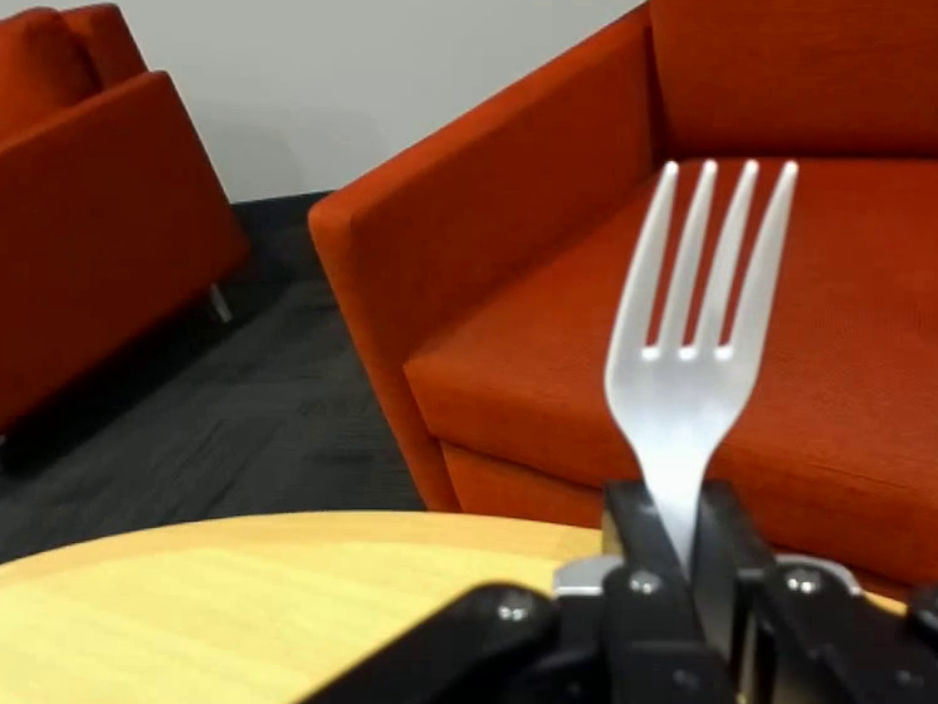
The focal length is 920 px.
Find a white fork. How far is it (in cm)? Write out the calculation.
Location: (678, 386)
Edge pixels: (613, 339), (758, 372)
Size in pixels = √((758 − 613)² + (372 − 339)²) = 149 px
Physical size ≈ 2.7 cm
Depth = focal length × physical size ÷ size in pixels = 920 × 2.7 ÷ 149 = 16.7 cm
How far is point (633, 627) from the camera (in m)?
0.116
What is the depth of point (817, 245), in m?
0.980
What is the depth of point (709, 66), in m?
1.176
